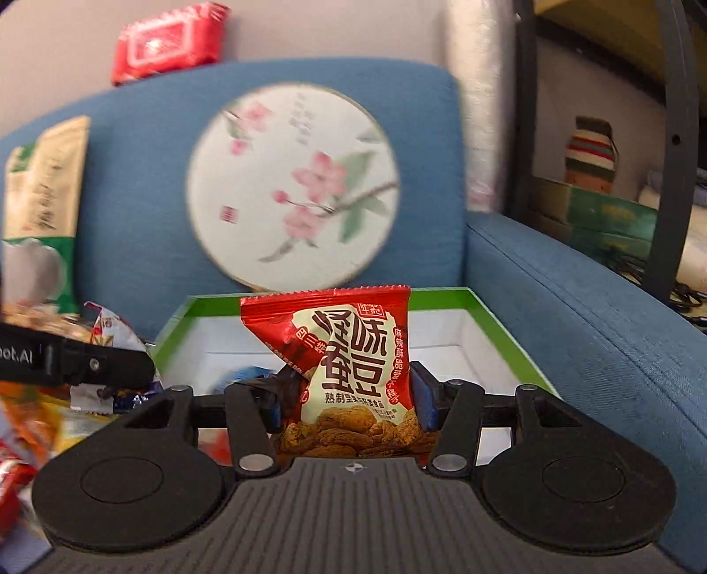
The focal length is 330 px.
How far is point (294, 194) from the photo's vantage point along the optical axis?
0.284m

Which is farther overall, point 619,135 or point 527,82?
point 619,135

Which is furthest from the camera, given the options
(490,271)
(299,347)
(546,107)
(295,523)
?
(546,107)

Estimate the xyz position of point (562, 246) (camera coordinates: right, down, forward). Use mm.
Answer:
(194, -41, 266)

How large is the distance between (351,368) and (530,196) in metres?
0.406

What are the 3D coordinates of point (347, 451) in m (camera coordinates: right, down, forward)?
(-0.003, 0.055, 0.102)

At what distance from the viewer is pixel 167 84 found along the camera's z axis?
0.288 metres

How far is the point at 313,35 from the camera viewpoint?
0.337m

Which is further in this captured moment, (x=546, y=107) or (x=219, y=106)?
(x=546, y=107)

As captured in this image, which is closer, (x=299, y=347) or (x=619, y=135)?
(x=299, y=347)

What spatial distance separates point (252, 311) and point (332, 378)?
1.62 inches

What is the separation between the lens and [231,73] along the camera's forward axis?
0.964 ft

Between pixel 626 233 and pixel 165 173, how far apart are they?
1.837ft

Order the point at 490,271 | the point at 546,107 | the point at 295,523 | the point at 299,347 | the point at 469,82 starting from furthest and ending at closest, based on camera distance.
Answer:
the point at 546,107 > the point at 469,82 > the point at 490,271 > the point at 299,347 > the point at 295,523

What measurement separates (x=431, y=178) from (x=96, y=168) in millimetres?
394

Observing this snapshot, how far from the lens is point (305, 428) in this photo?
0.336 ft

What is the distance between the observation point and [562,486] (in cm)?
4.3

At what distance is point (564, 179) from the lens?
0.382 metres

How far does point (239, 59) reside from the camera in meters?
0.340

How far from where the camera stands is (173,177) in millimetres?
297

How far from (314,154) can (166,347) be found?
20.7 centimetres

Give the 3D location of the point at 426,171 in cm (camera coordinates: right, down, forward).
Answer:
(6.9, -11.9, 31.1)

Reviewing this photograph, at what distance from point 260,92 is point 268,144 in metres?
0.053
